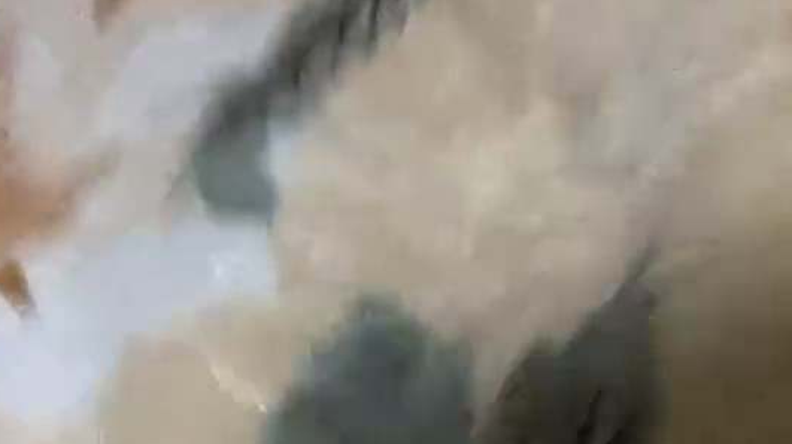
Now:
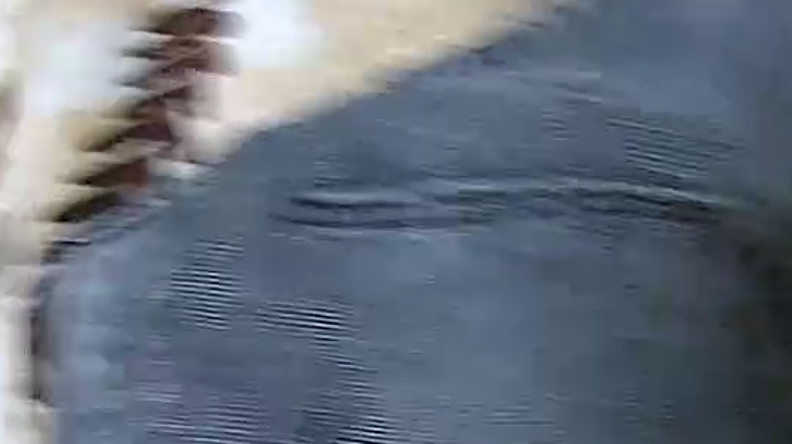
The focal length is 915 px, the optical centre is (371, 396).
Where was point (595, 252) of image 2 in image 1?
out of view
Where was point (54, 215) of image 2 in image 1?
out of view
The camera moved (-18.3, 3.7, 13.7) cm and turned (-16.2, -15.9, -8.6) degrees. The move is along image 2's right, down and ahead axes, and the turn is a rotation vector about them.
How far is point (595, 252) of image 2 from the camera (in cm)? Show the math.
In image 1: out of view, so can't triangulate
Depth ≈ 15.3 cm
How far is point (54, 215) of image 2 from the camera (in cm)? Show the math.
In image 1: out of view, so can't triangulate
Depth ≈ 31.4 cm
